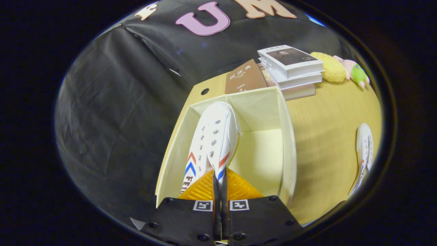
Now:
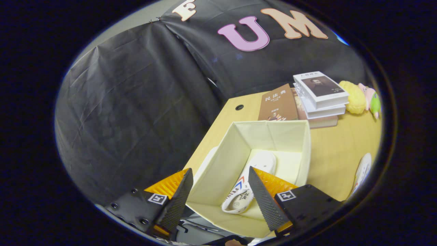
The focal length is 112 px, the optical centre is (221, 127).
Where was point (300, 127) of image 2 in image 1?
[271, 96]
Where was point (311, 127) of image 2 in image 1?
[285, 97]
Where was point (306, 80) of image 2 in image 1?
[272, 53]
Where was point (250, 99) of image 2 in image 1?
[215, 81]
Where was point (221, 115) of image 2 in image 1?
[187, 104]
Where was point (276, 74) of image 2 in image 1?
[241, 54]
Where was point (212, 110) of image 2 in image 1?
[179, 102]
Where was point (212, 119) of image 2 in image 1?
[180, 109]
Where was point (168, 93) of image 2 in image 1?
[129, 92]
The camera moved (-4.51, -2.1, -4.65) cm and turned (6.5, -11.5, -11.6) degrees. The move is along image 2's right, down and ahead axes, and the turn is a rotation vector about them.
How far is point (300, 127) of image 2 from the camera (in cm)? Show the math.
Same point in image 1: (271, 96)
Lens distortion: too large to triangulate
Depth by eye ≈ 19.6 cm
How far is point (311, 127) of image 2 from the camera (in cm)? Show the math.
Same point in image 1: (285, 97)
Lens distortion: too large to triangulate
Depth by eye ≈ 30.5 cm
